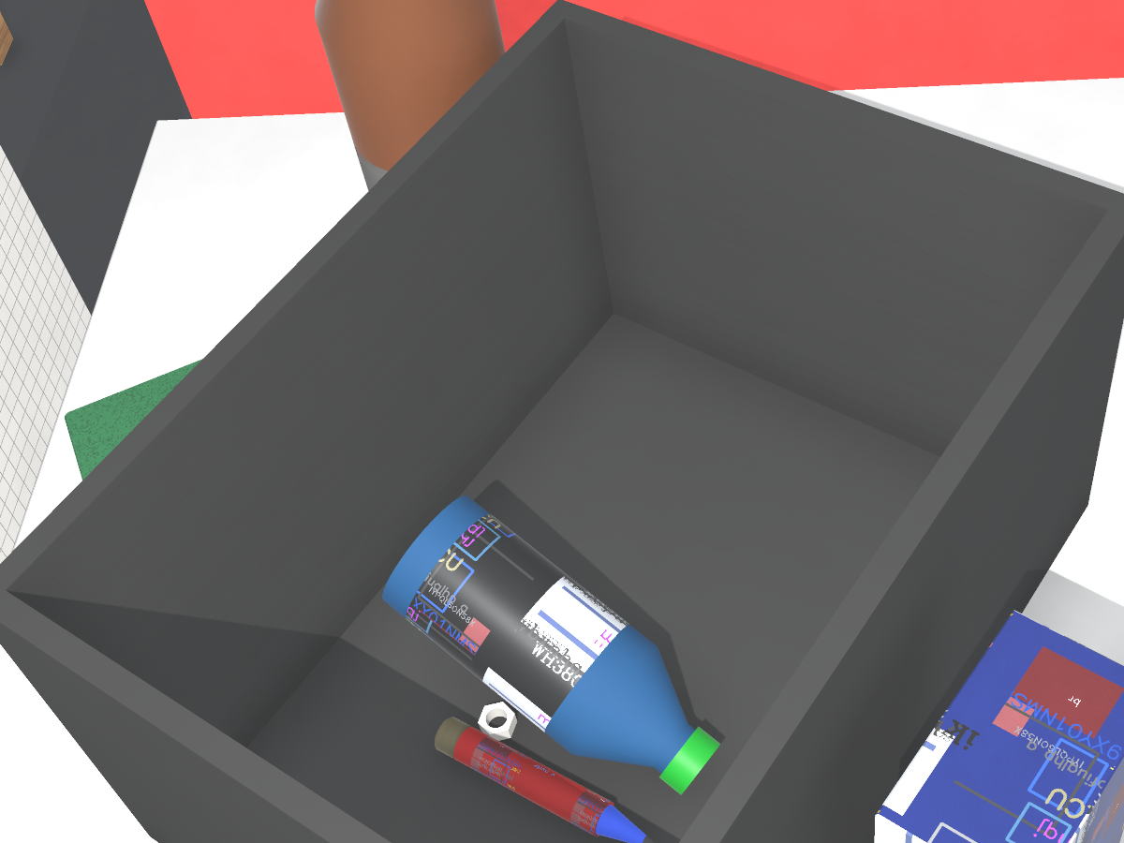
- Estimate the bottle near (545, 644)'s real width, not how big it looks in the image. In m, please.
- 0.063 metres wide.
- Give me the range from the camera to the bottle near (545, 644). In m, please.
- Estimated at 0.774 metres.
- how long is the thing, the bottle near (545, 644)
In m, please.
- Around 0.169 metres long.
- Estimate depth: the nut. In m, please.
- I'd estimate 0.834 metres.
